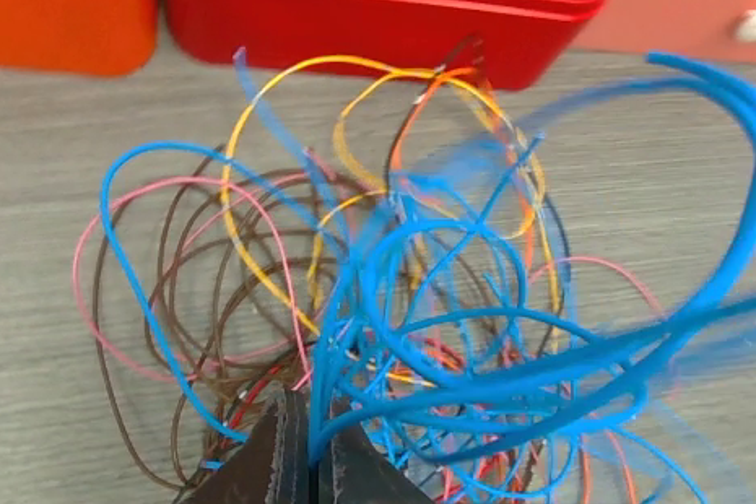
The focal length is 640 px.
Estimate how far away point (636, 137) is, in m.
0.318
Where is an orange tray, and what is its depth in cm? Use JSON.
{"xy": [72, 8], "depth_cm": 22.8}
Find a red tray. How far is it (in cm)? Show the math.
Pixel: (397, 5)
Endpoints: (168, 17), (590, 17)
Size in pixels = 590 - 168 = 422 px
Actual size ≈ 17.4 cm
Depth = focal length · actual size / size in pixels = 640 · 17.4 / 422 = 26.4 cm
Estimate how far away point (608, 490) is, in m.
0.277
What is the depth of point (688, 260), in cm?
30.9
